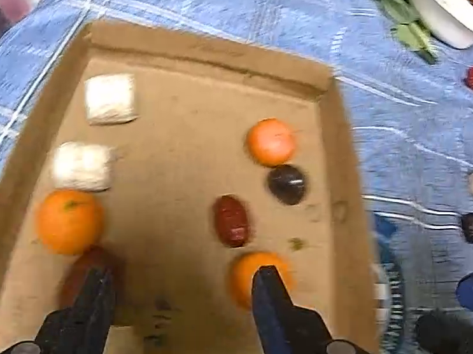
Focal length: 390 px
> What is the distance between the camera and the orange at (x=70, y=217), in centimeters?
19.1 centimeters.
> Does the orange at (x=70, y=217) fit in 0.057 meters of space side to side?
Yes.
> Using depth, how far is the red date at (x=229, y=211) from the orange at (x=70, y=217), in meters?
0.090 meters.
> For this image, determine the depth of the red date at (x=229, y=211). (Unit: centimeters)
22.3 centimeters.
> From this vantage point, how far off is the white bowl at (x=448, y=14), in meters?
0.389 meters.
